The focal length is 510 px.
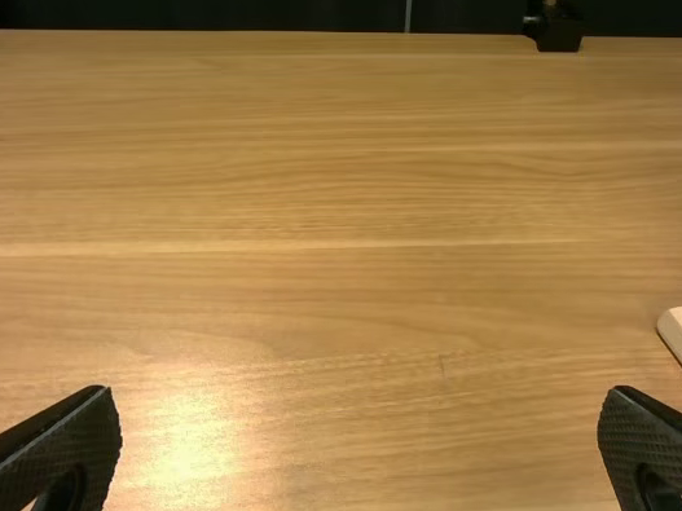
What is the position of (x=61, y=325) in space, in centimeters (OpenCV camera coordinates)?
(-14.5, 3.6, 26.4)

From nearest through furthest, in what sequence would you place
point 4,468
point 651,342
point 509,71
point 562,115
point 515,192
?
point 4,468 → point 651,342 → point 515,192 → point 562,115 → point 509,71

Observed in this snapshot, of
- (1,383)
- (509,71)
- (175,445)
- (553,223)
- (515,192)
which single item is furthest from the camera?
(509,71)

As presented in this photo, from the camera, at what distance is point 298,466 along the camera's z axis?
0.21 m

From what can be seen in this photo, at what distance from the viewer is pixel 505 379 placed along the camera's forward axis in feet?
0.81

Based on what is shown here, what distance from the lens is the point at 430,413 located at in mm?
232

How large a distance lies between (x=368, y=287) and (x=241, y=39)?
38.2cm

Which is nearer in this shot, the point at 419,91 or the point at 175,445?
the point at 175,445

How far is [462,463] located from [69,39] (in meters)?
0.57

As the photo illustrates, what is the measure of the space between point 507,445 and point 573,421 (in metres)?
0.04

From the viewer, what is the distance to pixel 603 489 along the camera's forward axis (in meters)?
0.21

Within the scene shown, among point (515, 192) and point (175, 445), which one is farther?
point (515, 192)

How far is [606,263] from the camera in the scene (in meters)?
0.30

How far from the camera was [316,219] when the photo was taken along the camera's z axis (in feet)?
1.08

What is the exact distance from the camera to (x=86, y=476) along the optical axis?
7.3 cm

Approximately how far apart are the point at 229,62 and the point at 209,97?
0.07 meters

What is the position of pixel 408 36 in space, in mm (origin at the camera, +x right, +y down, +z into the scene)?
(76, -247, 562)

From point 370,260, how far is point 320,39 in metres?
0.35

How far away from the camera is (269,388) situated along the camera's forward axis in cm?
24.0

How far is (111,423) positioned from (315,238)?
23.9 centimetres

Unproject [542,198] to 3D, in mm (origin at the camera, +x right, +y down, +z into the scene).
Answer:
(142, -40, 351)

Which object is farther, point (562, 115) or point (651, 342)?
point (562, 115)

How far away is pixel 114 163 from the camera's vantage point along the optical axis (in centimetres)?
37.1
